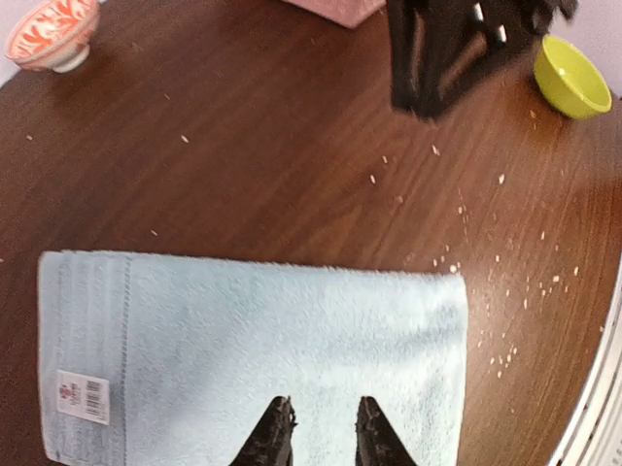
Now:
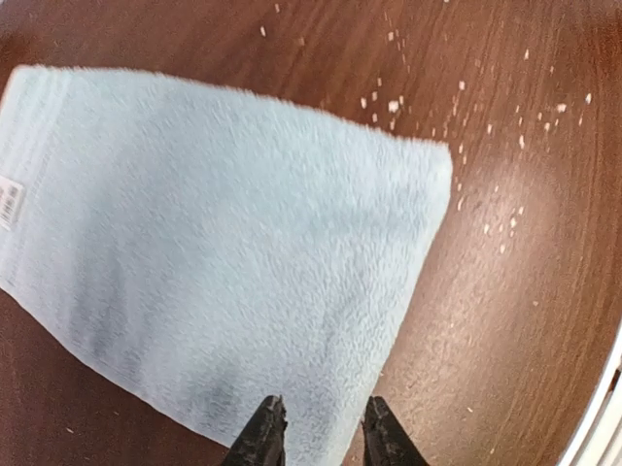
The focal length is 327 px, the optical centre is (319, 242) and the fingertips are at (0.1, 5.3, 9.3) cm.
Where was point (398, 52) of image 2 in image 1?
[463, 225]
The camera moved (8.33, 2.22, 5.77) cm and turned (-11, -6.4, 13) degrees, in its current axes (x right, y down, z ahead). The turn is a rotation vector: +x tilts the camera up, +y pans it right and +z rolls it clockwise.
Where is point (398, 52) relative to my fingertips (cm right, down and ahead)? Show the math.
Same point in image 1: (463, 225)
Lens distortion: large, but it has little effect on this depth
Corrected for the turn = (463, 225) rotated by (11, 6.4, -13) degrees = (500, 118)
Shift in x = 500 - 398 = 102 px
Pixels from centre = 500 - 319 = 181 px
Depth = (focal length * move right - pixels from centre * move ahead) / shift = (327 * 8.33 - 181 * 5.77) / 102 = (2723.91 - 1044.37) / 102 = 1679.54 / 102 = 16.5 cm
Right of the camera ~ 4.7 cm
Down from the camera ~ -11.1 cm
From the fingertips = (right, down, depth) - fingertips = (4.7, -11.1, 16.5) - (0.1, 5.3, 9.3) = (4.6, -16.4, 7.2) cm
Would closing now pinch that exact spot? no
